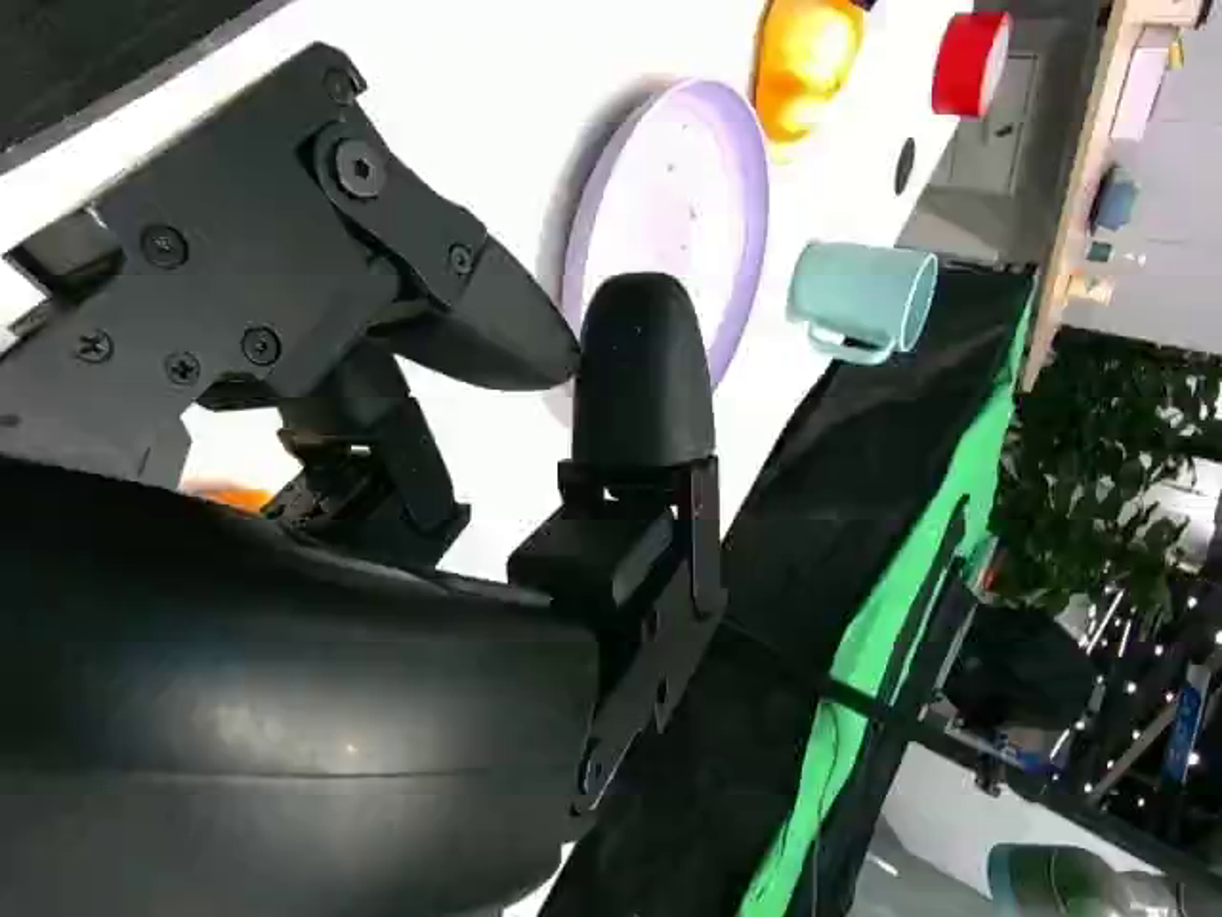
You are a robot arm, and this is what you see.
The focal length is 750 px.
Operator: How far back from the lens is the plate located at x=669, y=213 in m?
Robot: About 0.410 metres.
Operator: Estimate how far from the lens the mug located at x=860, y=304 is. In m, please.
Robot: Close to 0.569 metres.
Operator: How far should the jaws open to grab the mug located at x=860, y=304 in m?
Robot: About 0.115 metres.
